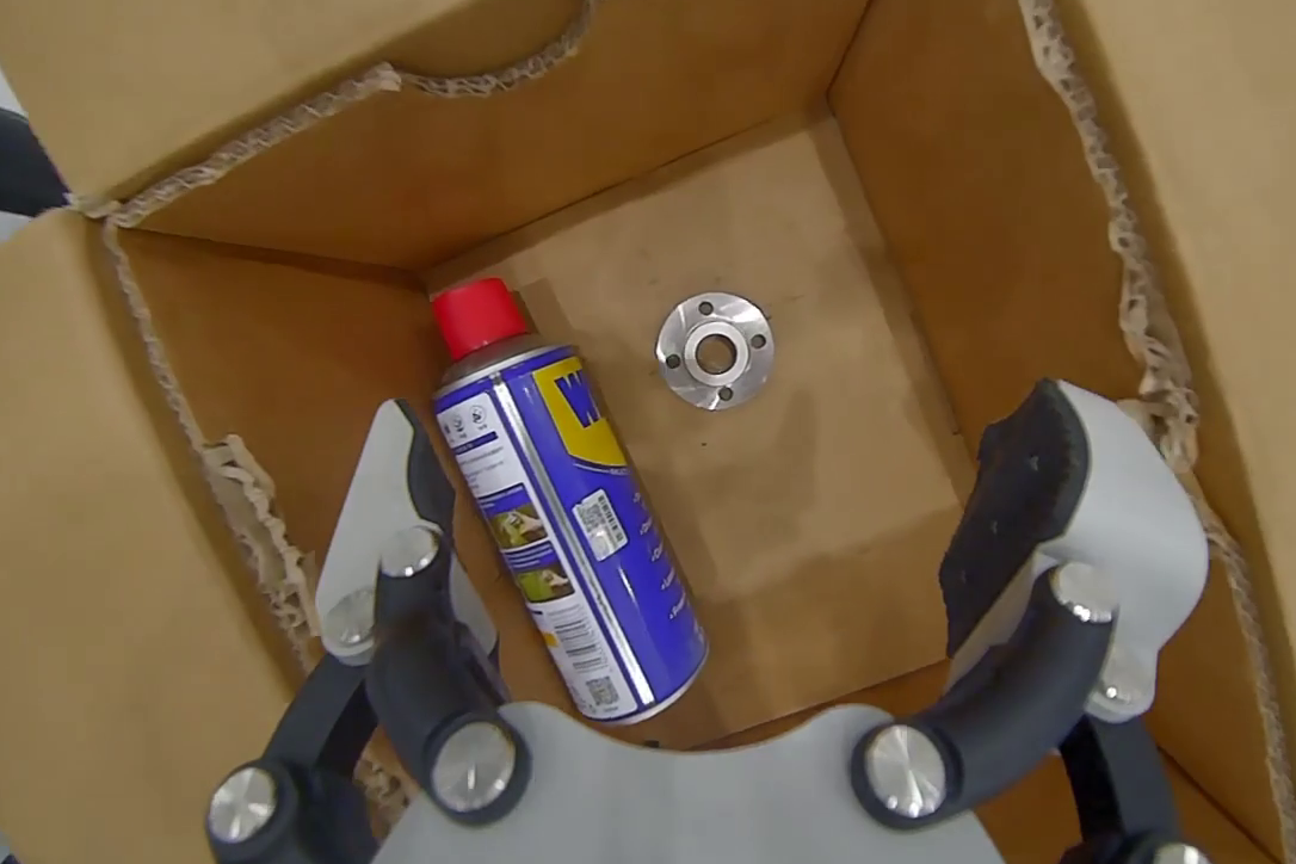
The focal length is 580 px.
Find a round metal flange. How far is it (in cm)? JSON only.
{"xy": [716, 338], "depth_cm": 27.4}
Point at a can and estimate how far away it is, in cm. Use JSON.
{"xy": [536, 448], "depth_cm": 22.2}
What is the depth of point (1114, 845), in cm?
6.3
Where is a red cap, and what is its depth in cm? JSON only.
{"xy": [477, 312], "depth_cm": 23.3}
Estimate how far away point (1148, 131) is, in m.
0.12
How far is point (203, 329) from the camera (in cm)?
14.9
